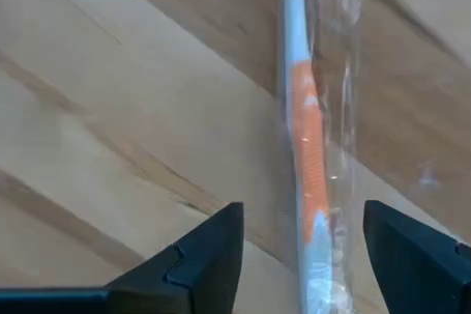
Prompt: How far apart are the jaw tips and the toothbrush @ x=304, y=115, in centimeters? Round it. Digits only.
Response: 3

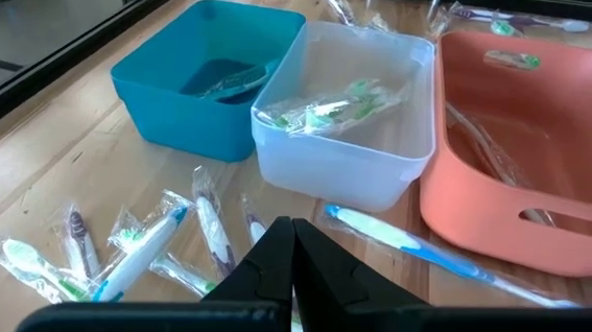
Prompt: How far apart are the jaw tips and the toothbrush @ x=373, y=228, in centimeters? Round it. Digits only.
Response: 15

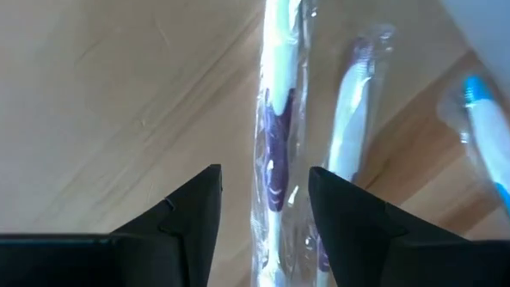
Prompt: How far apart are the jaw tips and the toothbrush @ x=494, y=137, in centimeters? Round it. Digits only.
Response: 11

